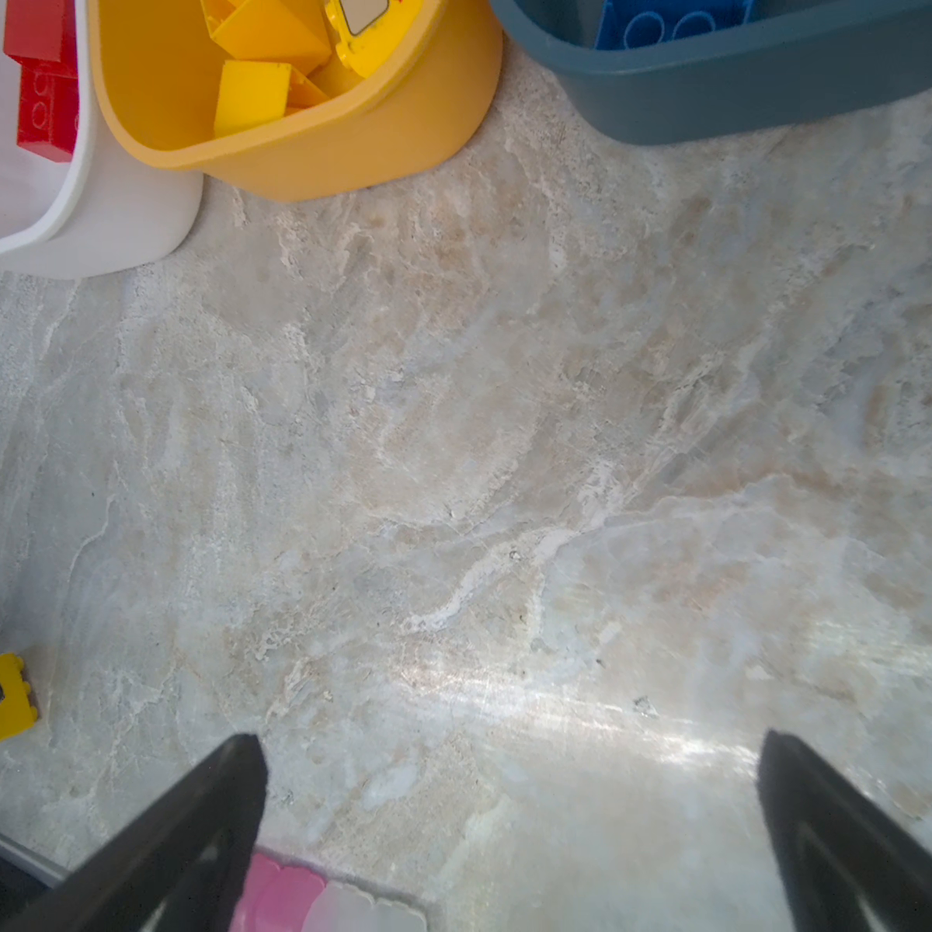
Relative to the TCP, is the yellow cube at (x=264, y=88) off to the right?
No
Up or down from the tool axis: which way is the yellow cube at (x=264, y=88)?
up
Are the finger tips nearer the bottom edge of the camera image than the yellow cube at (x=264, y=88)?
Yes
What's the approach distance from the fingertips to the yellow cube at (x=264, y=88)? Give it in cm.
19.7
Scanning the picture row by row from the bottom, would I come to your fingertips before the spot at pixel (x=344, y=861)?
No
